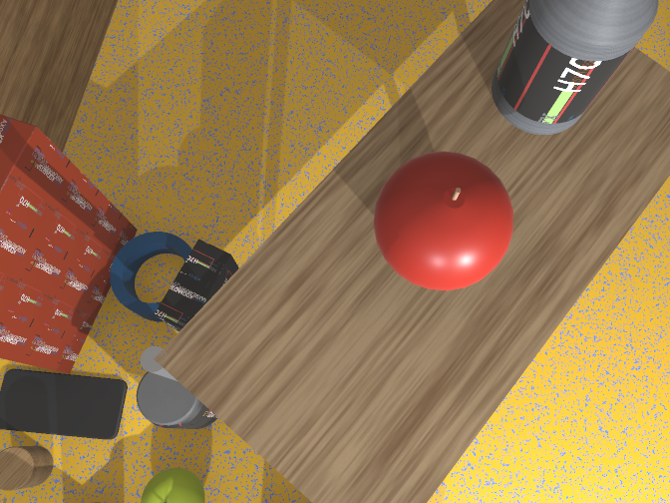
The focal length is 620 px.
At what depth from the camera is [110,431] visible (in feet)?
2.48

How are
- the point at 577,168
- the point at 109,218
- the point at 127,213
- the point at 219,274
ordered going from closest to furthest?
the point at 577,168 < the point at 219,274 < the point at 109,218 < the point at 127,213

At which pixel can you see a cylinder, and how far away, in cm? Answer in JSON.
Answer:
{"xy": [21, 467], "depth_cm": 70.5}

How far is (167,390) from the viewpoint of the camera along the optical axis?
63.6 centimetres

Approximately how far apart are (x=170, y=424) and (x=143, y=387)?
4.7 cm

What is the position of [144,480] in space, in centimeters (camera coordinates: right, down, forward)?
(-22.5, 27.0, 74.9)

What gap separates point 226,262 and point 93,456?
311 millimetres

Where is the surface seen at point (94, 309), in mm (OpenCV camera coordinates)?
(-298, 72, 791)

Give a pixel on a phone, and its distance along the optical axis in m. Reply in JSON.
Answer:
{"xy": [60, 404], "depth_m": 0.766}

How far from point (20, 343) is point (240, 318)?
1.329 ft

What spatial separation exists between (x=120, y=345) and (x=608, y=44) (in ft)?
2.22

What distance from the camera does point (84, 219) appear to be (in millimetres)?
693

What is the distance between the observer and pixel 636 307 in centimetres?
80.4

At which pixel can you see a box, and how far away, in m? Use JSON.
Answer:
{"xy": [18, 247], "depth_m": 0.595}

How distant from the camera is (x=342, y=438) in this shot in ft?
1.10

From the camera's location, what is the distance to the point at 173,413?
0.63 meters

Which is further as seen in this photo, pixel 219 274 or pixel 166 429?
pixel 166 429

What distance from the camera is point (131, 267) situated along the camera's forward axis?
2.614 ft

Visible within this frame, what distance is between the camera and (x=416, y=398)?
34.0cm

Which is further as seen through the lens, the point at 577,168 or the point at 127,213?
the point at 127,213
